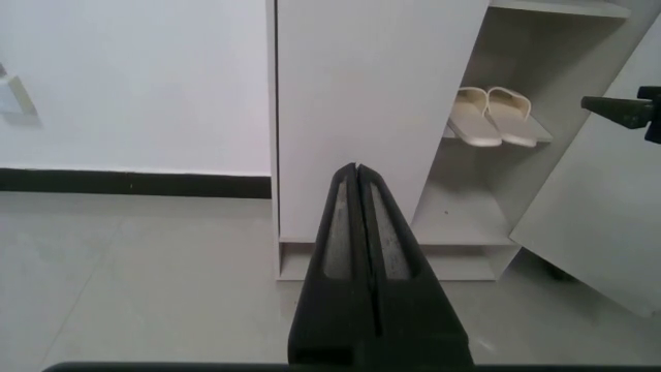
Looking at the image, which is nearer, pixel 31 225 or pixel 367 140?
pixel 367 140

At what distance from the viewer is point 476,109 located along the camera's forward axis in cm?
67.7

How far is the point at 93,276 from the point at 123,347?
0.655 feet

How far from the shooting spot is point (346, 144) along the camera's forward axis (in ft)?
1.763

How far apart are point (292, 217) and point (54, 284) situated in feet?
1.801

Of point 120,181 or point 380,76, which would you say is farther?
point 120,181

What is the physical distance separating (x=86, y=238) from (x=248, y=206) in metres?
0.390

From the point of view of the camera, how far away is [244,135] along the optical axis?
2.748 ft

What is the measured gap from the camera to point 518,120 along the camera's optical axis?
0.665 metres

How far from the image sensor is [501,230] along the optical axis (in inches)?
29.95

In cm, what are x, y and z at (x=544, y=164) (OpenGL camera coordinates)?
(42.7, 4.8, -65.4)

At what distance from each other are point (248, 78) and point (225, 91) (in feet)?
0.207

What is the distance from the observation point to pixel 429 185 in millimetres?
842

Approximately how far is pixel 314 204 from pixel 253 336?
0.988ft

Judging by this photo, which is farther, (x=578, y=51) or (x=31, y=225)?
(x=31, y=225)

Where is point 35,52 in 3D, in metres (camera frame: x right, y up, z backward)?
(-0.606, 0.285, -0.693)

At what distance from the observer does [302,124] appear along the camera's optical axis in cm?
50.9

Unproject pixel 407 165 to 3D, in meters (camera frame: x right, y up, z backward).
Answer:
(0.136, 0.041, -0.576)

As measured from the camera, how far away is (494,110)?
2.264 feet

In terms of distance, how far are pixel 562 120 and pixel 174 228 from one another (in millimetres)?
883

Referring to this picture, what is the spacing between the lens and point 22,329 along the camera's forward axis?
0.645 metres
